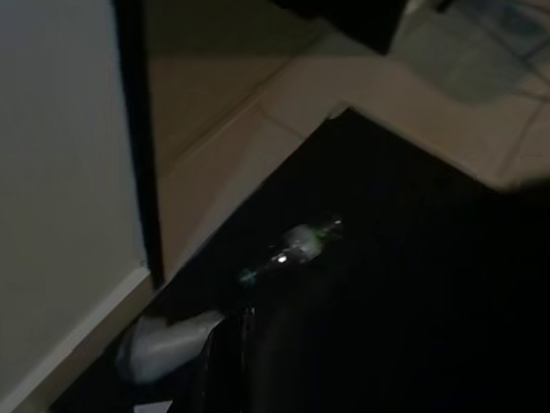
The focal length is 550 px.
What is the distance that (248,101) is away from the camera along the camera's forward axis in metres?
1.155

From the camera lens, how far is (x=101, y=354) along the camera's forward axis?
2.609ft

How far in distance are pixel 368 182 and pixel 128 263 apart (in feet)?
1.644

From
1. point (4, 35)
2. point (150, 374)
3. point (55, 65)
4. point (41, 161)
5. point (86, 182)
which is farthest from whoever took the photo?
point (150, 374)

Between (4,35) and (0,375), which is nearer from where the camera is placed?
(4,35)

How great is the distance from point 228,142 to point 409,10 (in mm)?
525

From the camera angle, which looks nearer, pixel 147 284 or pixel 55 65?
pixel 55 65

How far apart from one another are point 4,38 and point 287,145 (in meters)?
0.745

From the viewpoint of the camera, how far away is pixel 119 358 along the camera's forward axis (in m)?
0.764

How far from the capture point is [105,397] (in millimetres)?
759

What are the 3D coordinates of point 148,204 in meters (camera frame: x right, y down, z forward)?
(-0.159, -0.002, 0.692)

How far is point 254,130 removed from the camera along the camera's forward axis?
1.108m

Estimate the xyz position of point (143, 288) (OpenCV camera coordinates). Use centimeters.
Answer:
(-19.5, 12.1, 80.6)

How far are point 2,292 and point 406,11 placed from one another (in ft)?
3.381

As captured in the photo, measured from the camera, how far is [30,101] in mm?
434

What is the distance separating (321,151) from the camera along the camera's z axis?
42.91 inches

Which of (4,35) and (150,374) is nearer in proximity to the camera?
(4,35)

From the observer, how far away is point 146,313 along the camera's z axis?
2.780ft

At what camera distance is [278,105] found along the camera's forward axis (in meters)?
1.160

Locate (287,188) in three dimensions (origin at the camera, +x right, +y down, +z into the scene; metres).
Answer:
(0.022, -0.032, 1.024)

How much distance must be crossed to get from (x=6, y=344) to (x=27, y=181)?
22.4 centimetres

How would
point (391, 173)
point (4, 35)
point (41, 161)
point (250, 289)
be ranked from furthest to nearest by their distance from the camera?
1. point (391, 173)
2. point (250, 289)
3. point (41, 161)
4. point (4, 35)

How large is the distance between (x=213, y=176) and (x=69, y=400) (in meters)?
0.460
